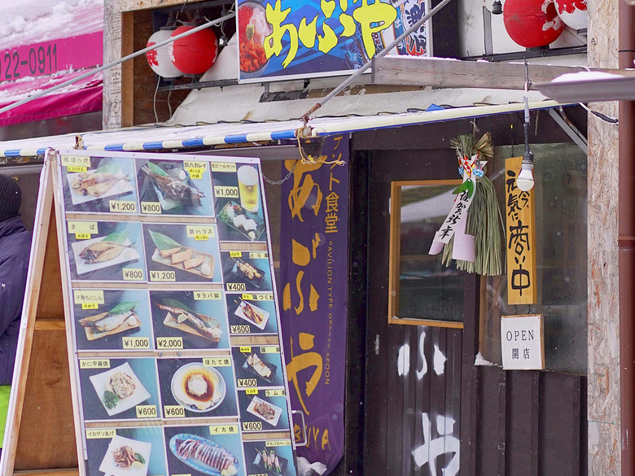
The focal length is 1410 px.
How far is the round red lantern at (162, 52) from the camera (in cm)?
1011.7
